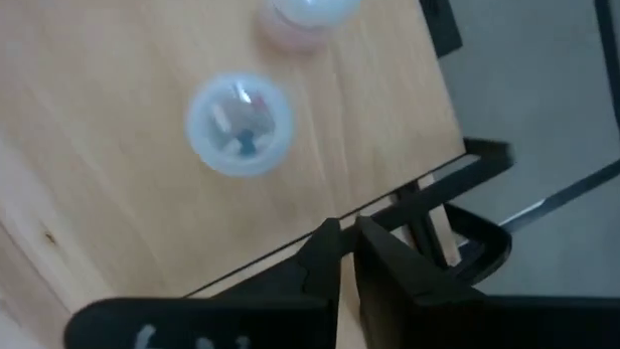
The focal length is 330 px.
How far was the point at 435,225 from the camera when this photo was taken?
34.0cm

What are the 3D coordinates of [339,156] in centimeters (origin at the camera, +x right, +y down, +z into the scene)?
(1.5, -0.9, 16.9)

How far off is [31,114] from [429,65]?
186 millimetres

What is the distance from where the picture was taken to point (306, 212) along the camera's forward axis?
17.0 centimetres

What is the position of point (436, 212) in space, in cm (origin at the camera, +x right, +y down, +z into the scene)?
(13.3, 4.0, 34.0)

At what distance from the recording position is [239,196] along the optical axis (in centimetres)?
16.2

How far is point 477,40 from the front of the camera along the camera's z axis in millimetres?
1085

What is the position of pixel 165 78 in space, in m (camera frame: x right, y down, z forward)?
(-0.064, -0.043, 0.146)

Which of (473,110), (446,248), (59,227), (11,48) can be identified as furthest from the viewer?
(473,110)

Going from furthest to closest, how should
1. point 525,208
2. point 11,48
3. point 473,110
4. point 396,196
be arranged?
point 525,208, point 473,110, point 396,196, point 11,48

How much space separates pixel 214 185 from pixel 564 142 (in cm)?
148.4

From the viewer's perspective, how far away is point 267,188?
16.4 cm

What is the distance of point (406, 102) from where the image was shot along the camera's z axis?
0.172 metres

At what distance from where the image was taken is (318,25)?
13.6 cm

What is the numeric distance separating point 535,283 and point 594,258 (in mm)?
297

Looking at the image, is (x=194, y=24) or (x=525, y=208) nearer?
(x=194, y=24)

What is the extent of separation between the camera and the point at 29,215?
0.906ft

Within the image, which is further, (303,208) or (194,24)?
(303,208)

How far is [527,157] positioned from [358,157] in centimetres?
130.3

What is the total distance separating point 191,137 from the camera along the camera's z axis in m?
0.152

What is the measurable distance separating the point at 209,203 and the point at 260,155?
34 millimetres

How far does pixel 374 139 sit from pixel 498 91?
1.182 m

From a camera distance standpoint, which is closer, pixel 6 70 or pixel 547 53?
pixel 6 70
